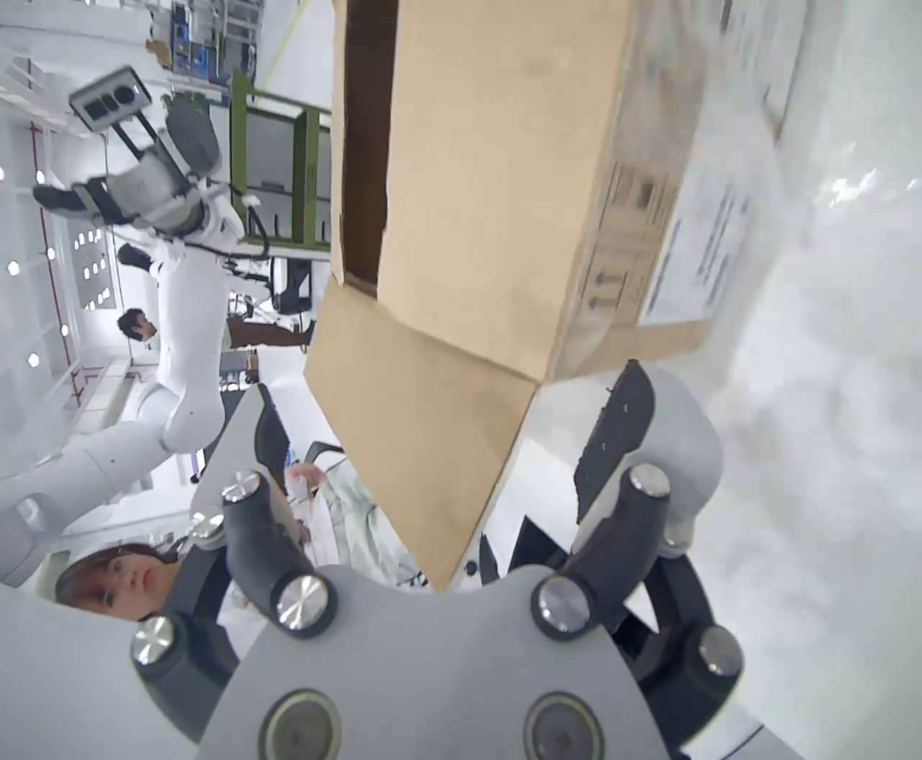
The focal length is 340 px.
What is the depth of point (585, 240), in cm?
11.7
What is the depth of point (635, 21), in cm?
8.9
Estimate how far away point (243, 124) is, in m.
1.400
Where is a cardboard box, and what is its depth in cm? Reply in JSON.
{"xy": [520, 230], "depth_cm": 13.3}
